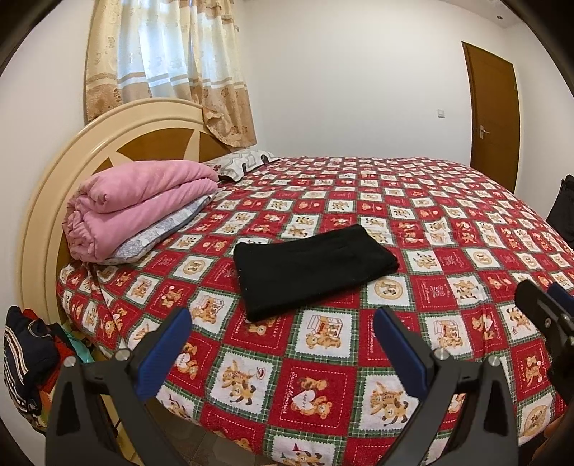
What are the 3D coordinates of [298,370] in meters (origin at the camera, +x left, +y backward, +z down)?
(-0.022, -0.245, 0.161)

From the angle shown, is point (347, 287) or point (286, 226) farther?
point (286, 226)

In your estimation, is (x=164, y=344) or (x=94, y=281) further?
(x=94, y=281)

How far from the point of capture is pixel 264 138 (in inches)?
87.19

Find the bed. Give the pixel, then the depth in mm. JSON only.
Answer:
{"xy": [466, 222], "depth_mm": 465}

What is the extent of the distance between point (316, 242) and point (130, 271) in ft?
1.512

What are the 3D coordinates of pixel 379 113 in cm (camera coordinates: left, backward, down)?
(-101.7, -179.9, -135.0)

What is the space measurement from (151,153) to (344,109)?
1.879 metres

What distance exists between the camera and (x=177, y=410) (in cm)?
21.1

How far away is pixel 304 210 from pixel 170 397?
0.572m

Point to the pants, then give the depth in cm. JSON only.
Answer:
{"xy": [312, 269], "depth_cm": 36.0}

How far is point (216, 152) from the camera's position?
4.585 feet

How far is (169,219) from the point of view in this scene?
1.998 ft

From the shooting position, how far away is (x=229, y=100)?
140.7 cm

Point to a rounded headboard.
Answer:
(47, 201)

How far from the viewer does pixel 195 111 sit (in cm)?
112.3

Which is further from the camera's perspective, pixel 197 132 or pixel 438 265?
pixel 197 132

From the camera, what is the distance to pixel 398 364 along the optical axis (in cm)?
7.6

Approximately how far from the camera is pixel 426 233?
0.468m

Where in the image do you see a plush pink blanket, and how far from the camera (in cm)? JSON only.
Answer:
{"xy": [136, 204], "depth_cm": 50.5}

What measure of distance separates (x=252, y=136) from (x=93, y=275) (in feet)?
5.708
